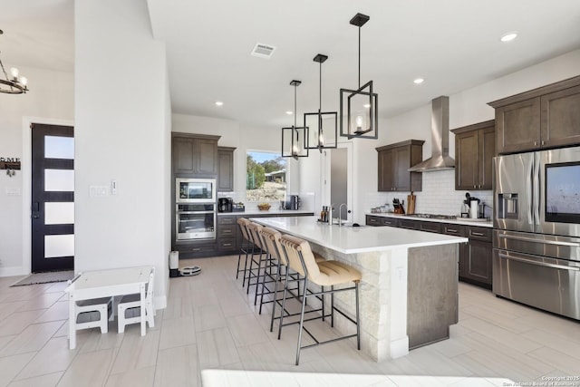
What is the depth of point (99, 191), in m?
2.910
